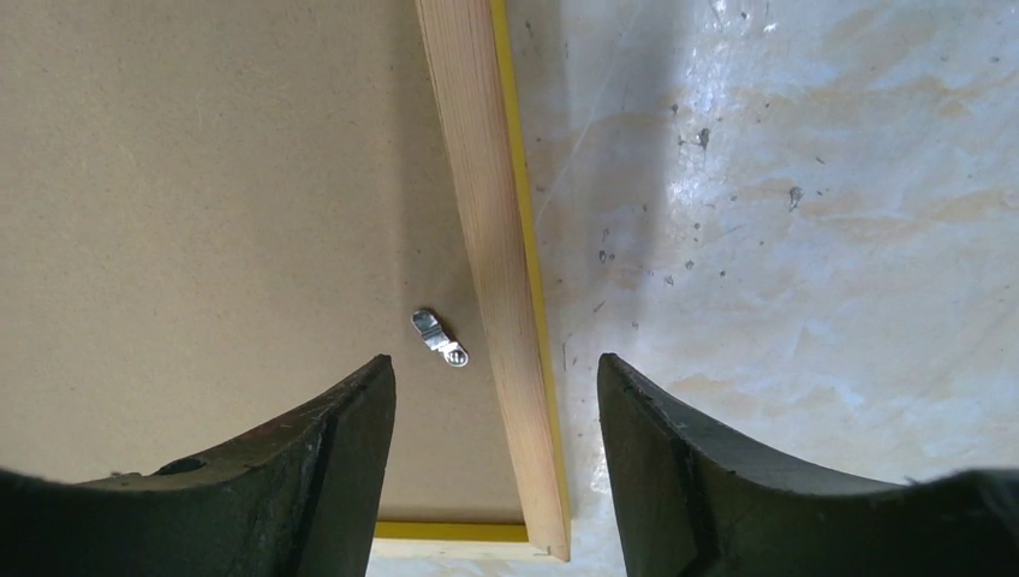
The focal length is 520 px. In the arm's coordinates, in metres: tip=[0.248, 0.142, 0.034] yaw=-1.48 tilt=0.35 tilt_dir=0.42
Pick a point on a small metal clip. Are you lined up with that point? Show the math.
Small metal clip: pixel (436, 339)
Going straight down, the gripper lands at: (498, 355)
Gap right in the picture ≈ -0.022 m
Gap up in the picture ≈ -0.006 m, after correcting for the viewing angle (in raw pixels, the point is above the landing spot)
Picture right, in the arm's axes = (cos(yaw), sin(yaw)) = (cos(-1.48), sin(-1.48)) = (0.091, -0.996)
Picture up, in the arm's axes = (-sin(yaw), cos(yaw)) = (0.996, 0.091)
Move = gap right · picture right + gap up · picture up = -0.022 · (0.091, -0.996) + (-0.006) · (0.996, 0.091) = (-0.008, 0.021) m
Goal = tip + move = (0.248, 0.142) + (-0.008, 0.021) = (0.240, 0.163) m
Distance to move = √((-0.008)² + 0.021²) = 0.022 m
Lined up (within 0.02 m)? 0.022 ≥ 0.02, so no
